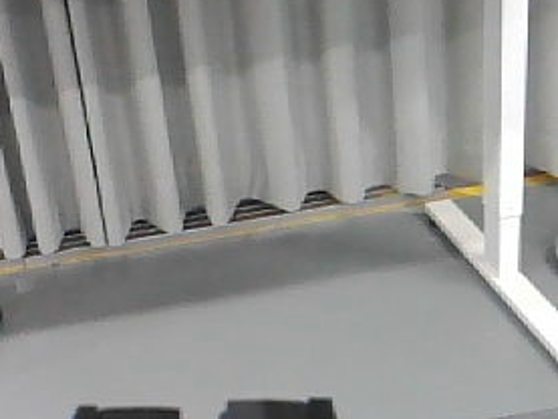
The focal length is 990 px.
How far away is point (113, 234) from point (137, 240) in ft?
0.217

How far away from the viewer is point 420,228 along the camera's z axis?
85.54 inches

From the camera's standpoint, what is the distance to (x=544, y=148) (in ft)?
7.646

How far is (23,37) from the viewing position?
1960 millimetres

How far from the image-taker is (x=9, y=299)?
2040mm

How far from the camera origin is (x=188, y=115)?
6.989 feet

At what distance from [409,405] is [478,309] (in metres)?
0.323

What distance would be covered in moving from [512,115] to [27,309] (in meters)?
1.020

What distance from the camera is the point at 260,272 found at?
2.051 meters

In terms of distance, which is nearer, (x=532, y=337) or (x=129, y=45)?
(x=532, y=337)

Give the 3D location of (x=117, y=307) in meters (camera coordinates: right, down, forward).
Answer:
(-0.324, 0.198, 1.978)

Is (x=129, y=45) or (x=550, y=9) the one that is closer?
(x=129, y=45)

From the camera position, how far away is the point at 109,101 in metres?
2.056

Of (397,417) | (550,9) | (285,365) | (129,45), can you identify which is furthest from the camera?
(550,9)

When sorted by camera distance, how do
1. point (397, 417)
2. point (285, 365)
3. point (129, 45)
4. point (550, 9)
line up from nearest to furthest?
point (397, 417), point (285, 365), point (129, 45), point (550, 9)

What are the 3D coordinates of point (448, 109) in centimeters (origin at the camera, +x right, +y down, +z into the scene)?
(38.4, -22.7, 229.2)

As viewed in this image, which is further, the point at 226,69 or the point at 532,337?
the point at 226,69

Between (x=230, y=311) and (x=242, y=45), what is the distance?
57.6 cm

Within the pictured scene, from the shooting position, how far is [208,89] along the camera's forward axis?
2084 millimetres

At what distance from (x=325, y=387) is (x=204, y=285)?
1.489 ft

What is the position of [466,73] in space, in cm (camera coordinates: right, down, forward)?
(41.7, -30.4, 225.2)

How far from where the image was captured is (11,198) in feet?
6.821

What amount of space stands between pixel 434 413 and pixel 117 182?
883 millimetres
